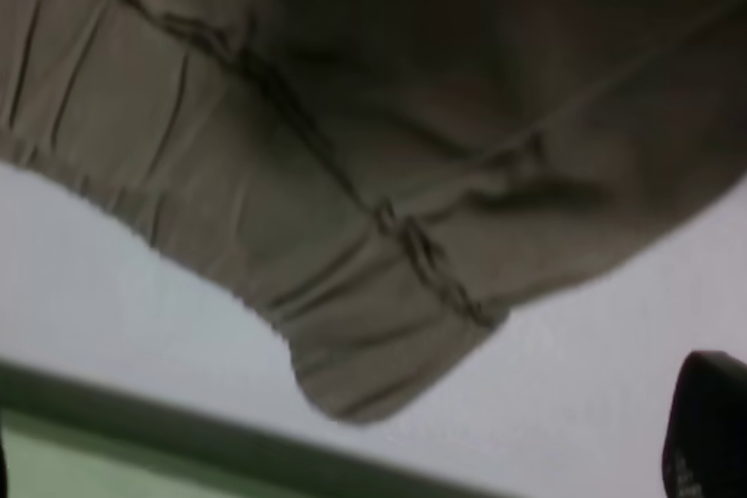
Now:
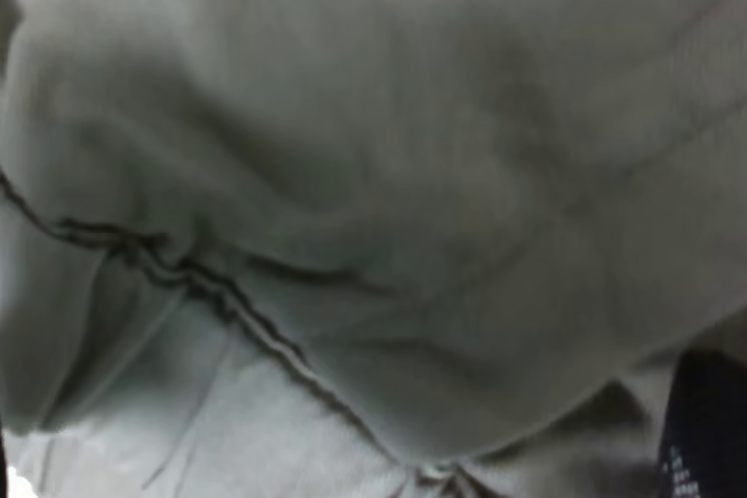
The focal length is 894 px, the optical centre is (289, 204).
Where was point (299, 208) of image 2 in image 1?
[348, 6]
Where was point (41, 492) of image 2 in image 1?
[152, 246]
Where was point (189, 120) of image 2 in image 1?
out of view
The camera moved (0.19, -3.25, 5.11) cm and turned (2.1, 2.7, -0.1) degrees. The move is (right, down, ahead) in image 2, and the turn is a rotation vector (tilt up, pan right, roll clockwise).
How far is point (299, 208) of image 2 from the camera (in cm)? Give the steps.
Same point in image 1: (348, 6)
Lens distortion: small
Without the rotation = (348, 6) rotated by (-2.1, -2.7, 0.1) degrees = (306, 41)
Shift in y = 41 - 208 = -167 px
Pixels from centre = 41 - 204 = -163 px
Depth = (focal length · move down - pixels from centre · move ahead) / shift = (894 · (-3.25) - (-163) · 5.11) / (-167) = (-2905.5 - (-832.93)) / (-167) = -2072.57 / (-167) = 12.4 cm
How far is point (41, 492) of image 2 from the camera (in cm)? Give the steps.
Same point in image 1: (152, 246)
Lens distortion: small
Without the rotation = (152, 246) rotated by (-2.1, -2.7, 0.1) degrees = (108, 279)
Shift in y = 279 - 492 = -213 px
Pixels from centre = 279 - 204 = 75 px
Depth = (focal length · move down - pixels from centre · move ahead) / shift = (894 · (-3.25) - 75 · 5.11) / (-213) = (-2905.5 - 383.25) / (-213) = -3288.75 / (-213) = 15.4 cm
